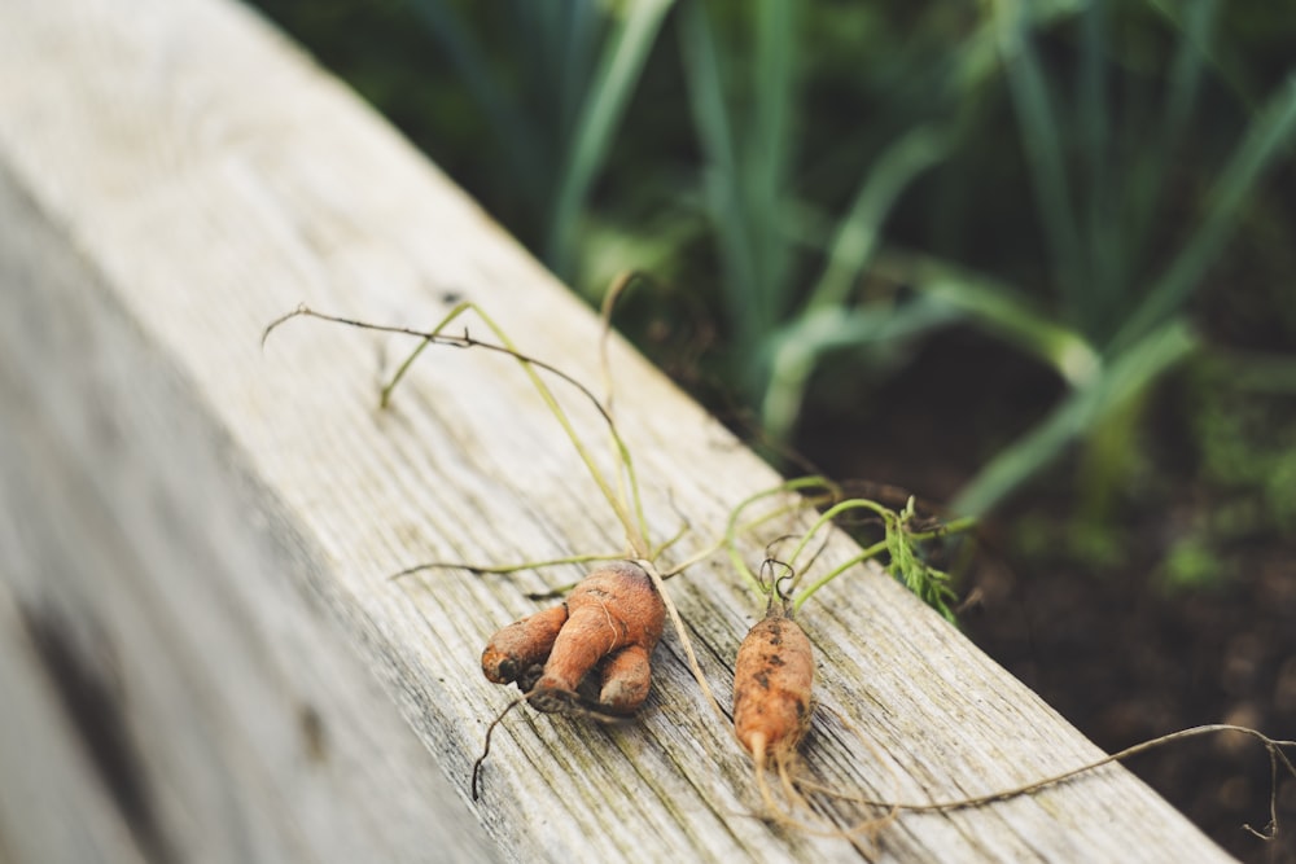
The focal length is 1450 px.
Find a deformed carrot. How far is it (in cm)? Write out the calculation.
Position in the image: (585, 645)
Edge pixels: (497, 683), (664, 604)
Span in the image = √((664 - 497)² + (683 - 604)²) = 185 px
Real span ≈ 4.9 cm
Depth = focal length × real span / span in the image = 1450 × 4.9 / 185 = 38.4 cm
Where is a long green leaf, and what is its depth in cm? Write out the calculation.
Position in the image: (1075, 419)
Edge pixels: (955, 512), (1189, 330)
Span in the image = √((1189 - 955)² + (512 - 330)²) = 296 px
Real span ≈ 13.8 cm
Depth = focal length × real span / span in the image = 1450 × 13.8 / 296 = 67.6 cm
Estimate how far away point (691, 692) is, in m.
0.391
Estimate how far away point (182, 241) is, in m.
0.546
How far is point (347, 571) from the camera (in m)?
0.426
